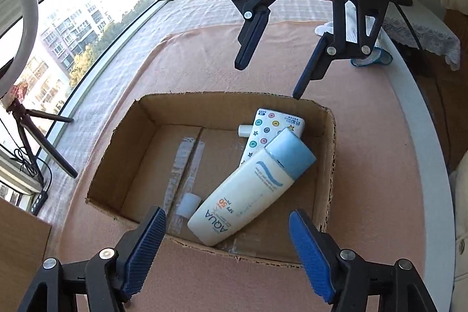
Looking at the white AQUA sunscreen bottle, how wide is it? Reply in plain English. About 0.046 metres, judging by the image.
I want to know how far the small white cap @ x=190, y=201 is from the camera. Reply in plain English. Estimated at 0.239 metres.
Depth of the white AQUA sunscreen bottle from the viewer? Reply in plain English. Estimated at 0.187 metres.
